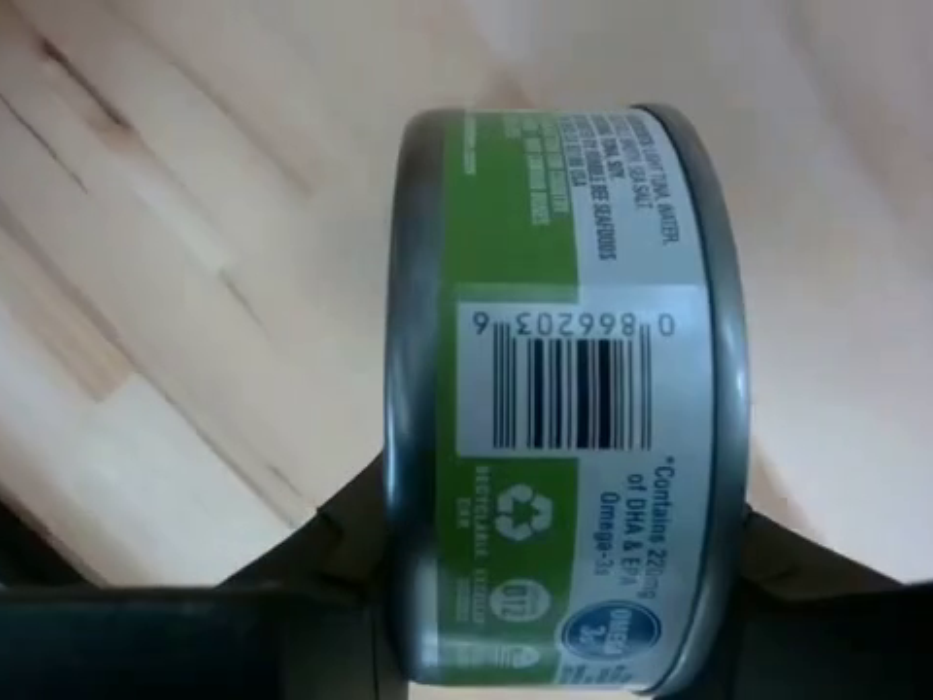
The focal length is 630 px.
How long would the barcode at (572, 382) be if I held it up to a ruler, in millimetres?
15 mm
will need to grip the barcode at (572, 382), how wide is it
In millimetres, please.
10 mm
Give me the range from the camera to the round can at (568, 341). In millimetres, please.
61 mm
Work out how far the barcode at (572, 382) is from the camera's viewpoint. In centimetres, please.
6.0 cm
